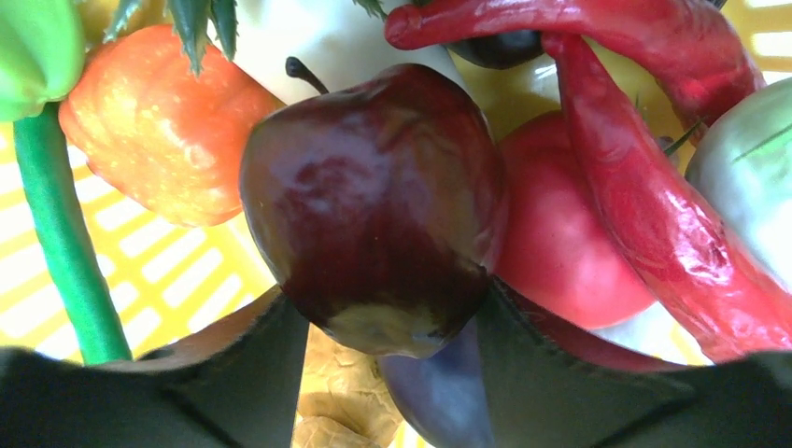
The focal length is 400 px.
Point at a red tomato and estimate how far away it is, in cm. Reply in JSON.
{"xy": [561, 233], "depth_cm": 12.9}
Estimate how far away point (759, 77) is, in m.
0.119
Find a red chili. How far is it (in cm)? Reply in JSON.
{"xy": [644, 187], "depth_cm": 10.1}
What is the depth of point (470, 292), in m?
0.112
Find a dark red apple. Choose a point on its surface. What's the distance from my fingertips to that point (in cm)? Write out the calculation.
Where the fingertips would meet: pixel (387, 271), depth ≈ 14.9 cm
Dark red apple: pixel (374, 196), depth ≈ 9.0 cm
Forward = object depth - fingertip depth = 9.0 - 14.9 = -5.9 cm
Right of the fingertips ≈ -0.2 cm
Down from the fingertips ≈ -2.4 cm
Distance = sqrt(forward^2 + right^2 + down^2) = sqrt((-5.9)^2 + (-0.2)^2 + (-2.4)^2) = 6.4 cm
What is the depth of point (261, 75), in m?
0.147
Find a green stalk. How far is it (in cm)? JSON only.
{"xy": [64, 253], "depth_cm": 14.9}
